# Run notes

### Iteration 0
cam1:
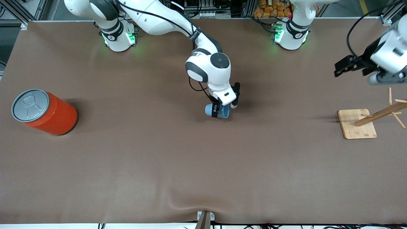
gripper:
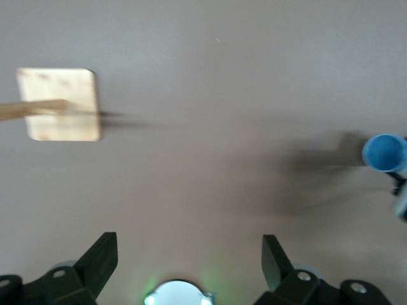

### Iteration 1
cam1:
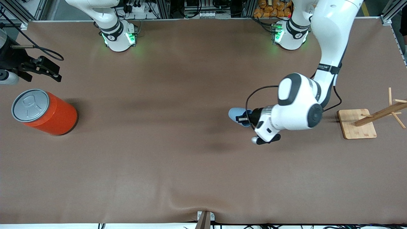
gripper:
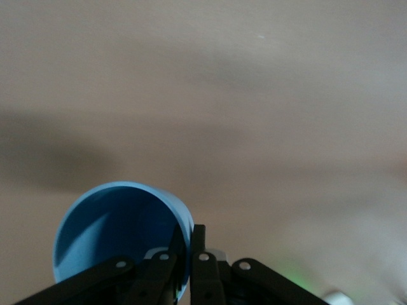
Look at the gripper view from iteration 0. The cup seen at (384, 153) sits 53.2 centimeters from the camera.
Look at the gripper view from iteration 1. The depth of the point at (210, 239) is 45.2 centimeters.
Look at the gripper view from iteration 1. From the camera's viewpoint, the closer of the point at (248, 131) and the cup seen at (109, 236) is the cup seen at (109, 236).
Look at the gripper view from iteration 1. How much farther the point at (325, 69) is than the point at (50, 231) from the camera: 5.4 centimeters.
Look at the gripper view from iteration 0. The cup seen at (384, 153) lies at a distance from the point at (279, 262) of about 54.7 centimeters.
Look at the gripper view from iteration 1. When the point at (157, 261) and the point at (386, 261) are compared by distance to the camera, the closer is the point at (157, 261).
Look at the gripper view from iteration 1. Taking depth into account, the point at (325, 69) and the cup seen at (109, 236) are 37.5 centimeters apart.
